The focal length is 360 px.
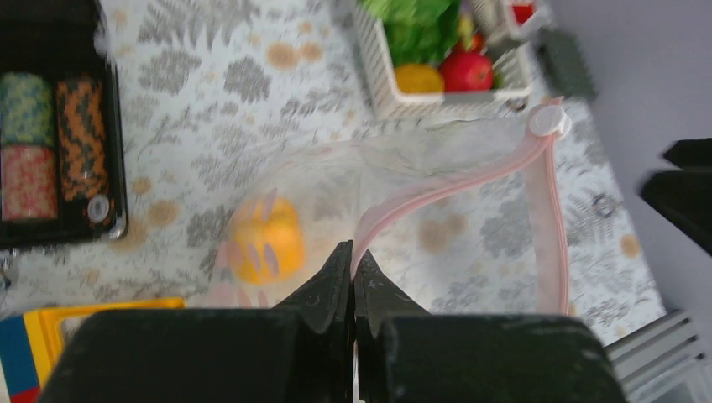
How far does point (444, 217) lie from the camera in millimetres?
503

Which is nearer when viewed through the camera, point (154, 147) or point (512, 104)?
point (154, 147)

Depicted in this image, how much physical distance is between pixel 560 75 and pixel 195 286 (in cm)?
63.3

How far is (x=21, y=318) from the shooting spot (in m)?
0.314

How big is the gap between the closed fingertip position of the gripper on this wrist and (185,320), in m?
0.117

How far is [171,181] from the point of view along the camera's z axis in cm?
40.9

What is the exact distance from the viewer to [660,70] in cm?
55.1

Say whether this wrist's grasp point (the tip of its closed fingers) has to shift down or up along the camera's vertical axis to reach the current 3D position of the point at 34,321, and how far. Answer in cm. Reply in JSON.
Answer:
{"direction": "down", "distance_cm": 8.4}

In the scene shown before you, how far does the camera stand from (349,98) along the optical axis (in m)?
0.496

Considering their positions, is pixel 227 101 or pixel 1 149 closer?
pixel 1 149

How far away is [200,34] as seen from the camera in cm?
45.3

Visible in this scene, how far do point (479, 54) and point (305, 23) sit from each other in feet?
0.795

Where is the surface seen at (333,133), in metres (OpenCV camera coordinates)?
(-0.032, -0.095, 0.479)

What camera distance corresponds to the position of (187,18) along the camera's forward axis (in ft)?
1.481

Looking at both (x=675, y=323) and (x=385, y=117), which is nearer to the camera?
(x=385, y=117)

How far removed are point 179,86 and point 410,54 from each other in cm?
29.3

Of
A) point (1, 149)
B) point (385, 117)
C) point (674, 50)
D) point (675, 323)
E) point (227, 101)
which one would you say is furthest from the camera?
point (675, 323)

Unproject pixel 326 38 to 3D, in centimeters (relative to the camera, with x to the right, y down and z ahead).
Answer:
(-4.4, -23.4, 50.4)

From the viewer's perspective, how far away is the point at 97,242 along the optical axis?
0.377m

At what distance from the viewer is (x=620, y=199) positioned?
0.609m

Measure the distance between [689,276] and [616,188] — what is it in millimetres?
180

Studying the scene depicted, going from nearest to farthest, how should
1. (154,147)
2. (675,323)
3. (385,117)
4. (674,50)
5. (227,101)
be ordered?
(154,147) → (227,101) → (385,117) → (674,50) → (675,323)

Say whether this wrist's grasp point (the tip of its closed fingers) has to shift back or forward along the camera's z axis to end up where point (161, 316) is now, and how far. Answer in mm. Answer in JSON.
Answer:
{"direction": "back", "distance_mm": 115}

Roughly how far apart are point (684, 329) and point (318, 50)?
0.734 meters

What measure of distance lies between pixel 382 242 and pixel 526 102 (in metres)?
0.347

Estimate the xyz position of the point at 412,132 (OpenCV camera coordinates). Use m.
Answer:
(0.078, -0.104, 0.513)

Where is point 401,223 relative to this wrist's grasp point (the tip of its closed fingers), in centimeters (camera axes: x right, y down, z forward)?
(6.1, 0.6, 33.2)
